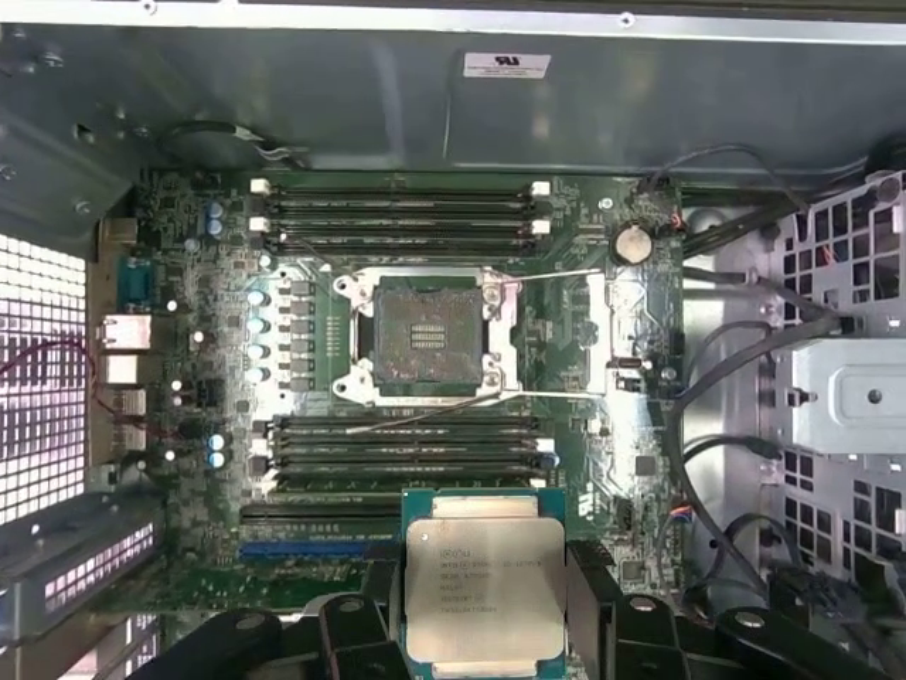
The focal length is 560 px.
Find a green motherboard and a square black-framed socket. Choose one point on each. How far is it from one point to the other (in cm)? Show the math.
Green motherboard: pixel (200, 427), depth ~ 30.3 cm
Square black-framed socket: pixel (426, 339), depth ~ 30.7 cm
Offset across the image ~ 13.2 cm
Depth offset = 30.7 - 30.3 = 0.4 cm
Total distance = sqrt(offset across the image**2 + depth offset**2) = sqrt(13.2**2 + 0.4**2) = 13.2 cm
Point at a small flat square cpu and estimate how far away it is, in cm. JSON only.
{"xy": [482, 587], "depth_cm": 14.4}
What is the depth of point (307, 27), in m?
0.16
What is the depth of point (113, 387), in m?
0.28
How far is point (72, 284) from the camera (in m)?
0.26
